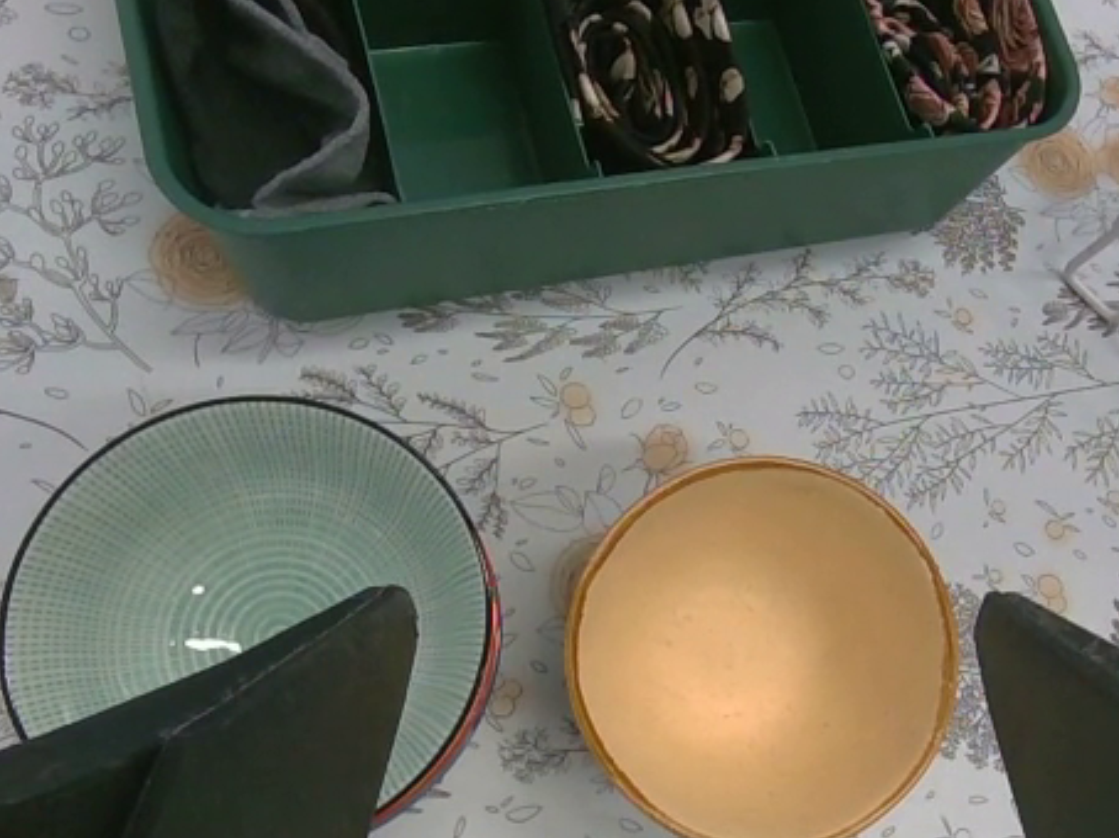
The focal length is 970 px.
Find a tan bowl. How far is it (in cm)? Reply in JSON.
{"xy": [762, 637], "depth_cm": 32.3}
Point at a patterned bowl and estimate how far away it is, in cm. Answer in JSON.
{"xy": [237, 513], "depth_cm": 26.6}
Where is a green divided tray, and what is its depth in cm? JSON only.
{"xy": [506, 205], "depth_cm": 28.4}
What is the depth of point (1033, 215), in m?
0.430
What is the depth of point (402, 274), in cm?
31.6
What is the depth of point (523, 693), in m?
0.327
